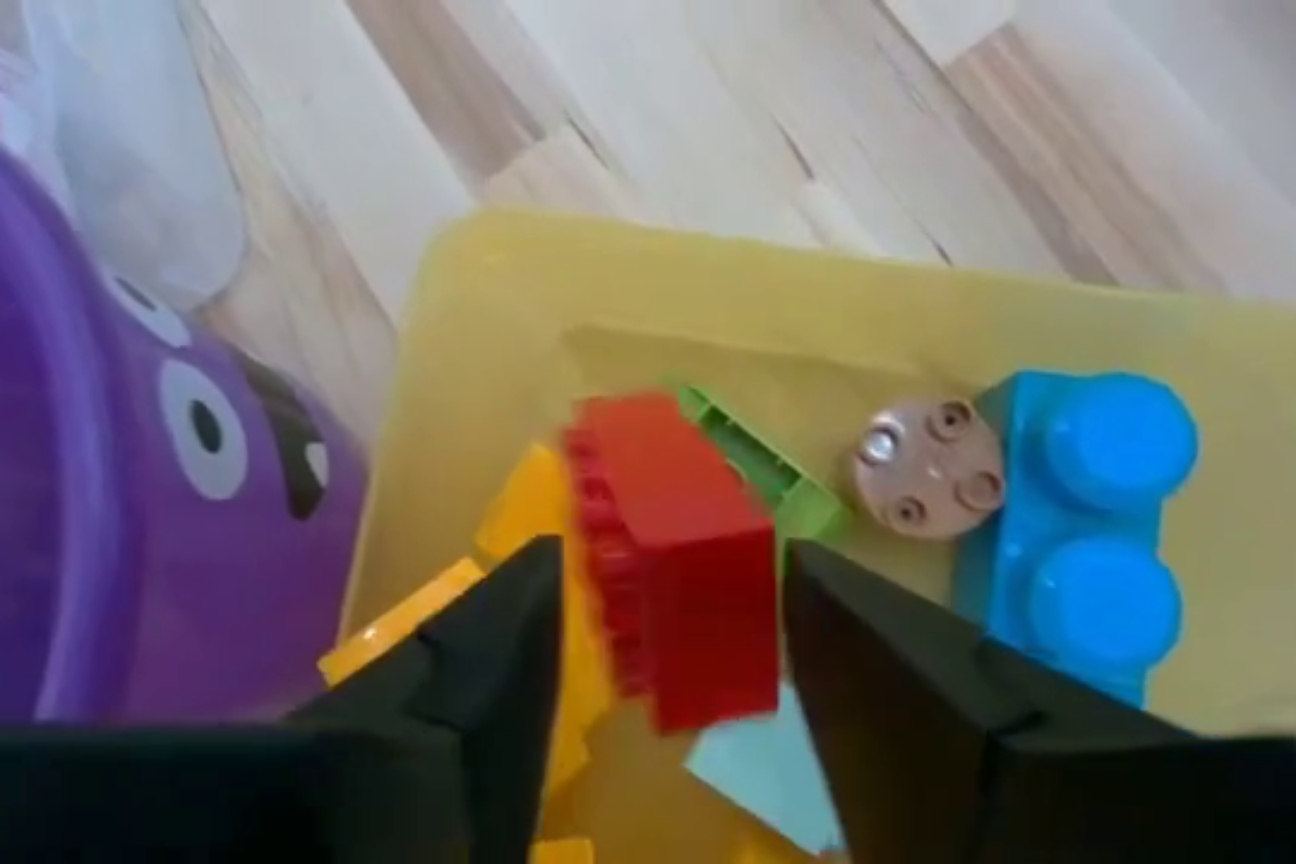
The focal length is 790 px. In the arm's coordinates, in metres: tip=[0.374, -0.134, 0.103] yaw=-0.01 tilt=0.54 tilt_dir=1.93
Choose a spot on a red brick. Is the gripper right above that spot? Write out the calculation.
Red brick: pixel (673, 558)
Where the gripper would land: (680, 570)
Offset right in the picture ≈ 0.002 m
Offset up in the picture ≈ 0.002 m
Picture right, in the arm's axes = (cos(yaw), sin(yaw)) = (cos(-0.01), sin(-0.01)) = (1.000, -0.010)
Picture up, in the arm's axes = (-sin(yaw), cos(yaw)) = (0.010, 1.000)
Move = offset right × picture right + offset up × picture up = 0.002 × (1.000, -0.010) + 0.002 × (0.010, 1.000) = (0.002, 0.002) m
New position = tip + move = (0.374, -0.134) + (0.002, 0.002) = (0.376, -0.132) m
Distance to move = √(0.002² + 0.002²) = 0.003 m
Lined up (within 0.02 m)? 0.003 < 0.02, so yes
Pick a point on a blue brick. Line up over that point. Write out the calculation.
Blue brick: pixel (1078, 529)
Where the gripper would land: (680, 570)
Offset right in the picture ≈ 0.073 m
Offset up in the picture ≈ 0.008 m
Picture right, in the arm's axes = (cos(yaw), sin(yaw)) = (cos(-0.01), sin(-0.01)) = (1.000, -0.010)
Picture up, in the arm's axes = (-sin(yaw), cos(yaw)) = (0.010, 1.000)
Move = offset right × picture right + offset up × picture up = 0.073 × (1.000, -0.010) + 0.008 × (0.010, 1.000) = (0.073, 0.007) m
New position = tip + move = (0.374, -0.134) + (0.073, 0.007) = (0.447, -0.127) m
Distance to move = √(0.073² + 0.007²) = 0.073 m
Lined up before the move (within 0.02 m)? 0.073 ≥ 0.02, so no
